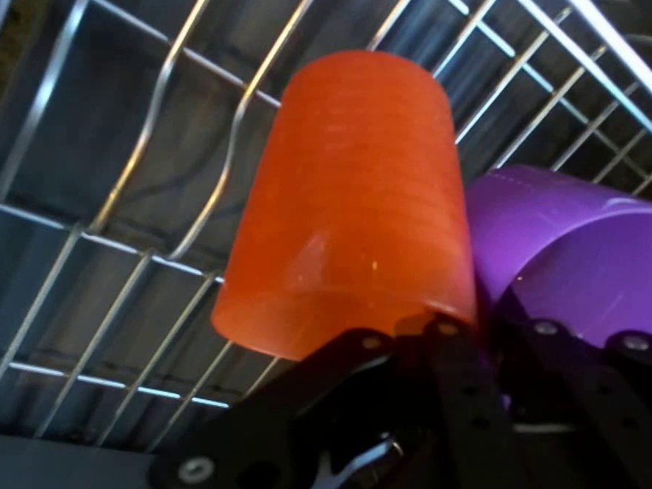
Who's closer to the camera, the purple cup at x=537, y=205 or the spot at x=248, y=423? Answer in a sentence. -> In the comparison between the purple cup at x=537, y=205 and the spot at x=248, y=423, the closer to the camera is the spot at x=248, y=423.
